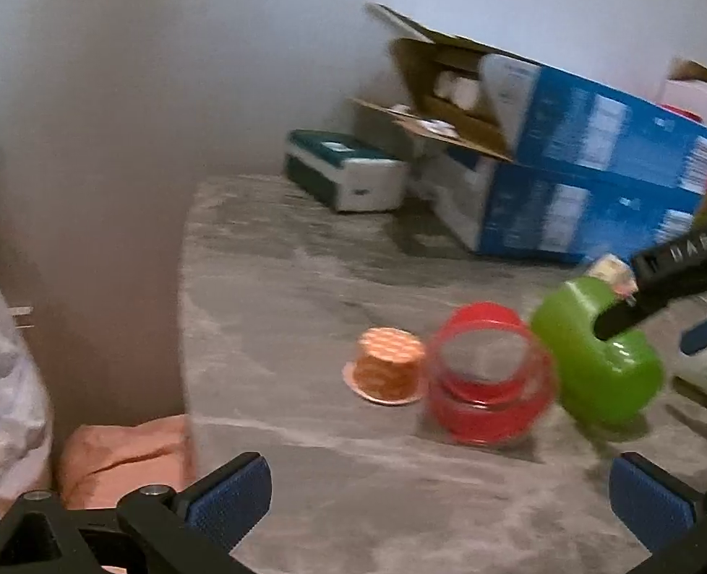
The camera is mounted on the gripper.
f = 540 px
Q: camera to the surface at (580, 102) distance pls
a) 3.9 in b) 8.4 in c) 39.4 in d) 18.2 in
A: d) 18.2 in
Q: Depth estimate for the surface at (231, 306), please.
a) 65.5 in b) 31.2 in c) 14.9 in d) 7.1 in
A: c) 14.9 in
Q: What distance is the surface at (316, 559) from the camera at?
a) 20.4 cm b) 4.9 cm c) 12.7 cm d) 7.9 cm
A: a) 20.4 cm
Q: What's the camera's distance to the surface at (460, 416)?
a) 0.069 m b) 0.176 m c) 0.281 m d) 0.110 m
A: c) 0.281 m
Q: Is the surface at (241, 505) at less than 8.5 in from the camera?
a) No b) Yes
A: b) Yes
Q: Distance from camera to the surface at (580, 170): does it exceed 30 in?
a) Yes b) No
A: b) No
